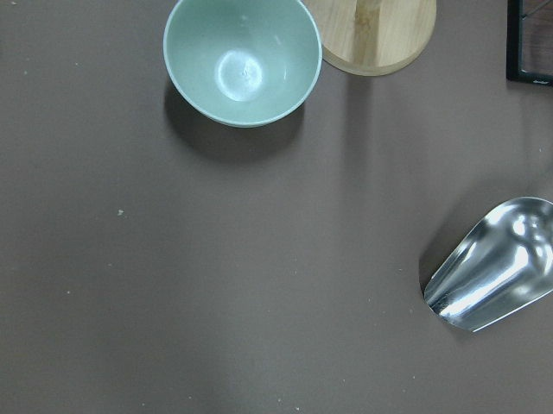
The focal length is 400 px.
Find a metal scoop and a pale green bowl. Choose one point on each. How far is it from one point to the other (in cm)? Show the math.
Metal scoop: at (498, 272), depth ≈ 39.2 cm
Pale green bowl: at (243, 58), depth ≈ 38.6 cm
Offset in the image plane ≈ 32.5 cm
Depth offset = 39.2 − 38.6 = 0.6 cm
Distance = √(offset in the image plane² + depth offset²) = √(32.5² + 0.6²) = 32.5 cm
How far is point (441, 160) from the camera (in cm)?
41.3
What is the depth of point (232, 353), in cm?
37.2
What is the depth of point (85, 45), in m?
0.377
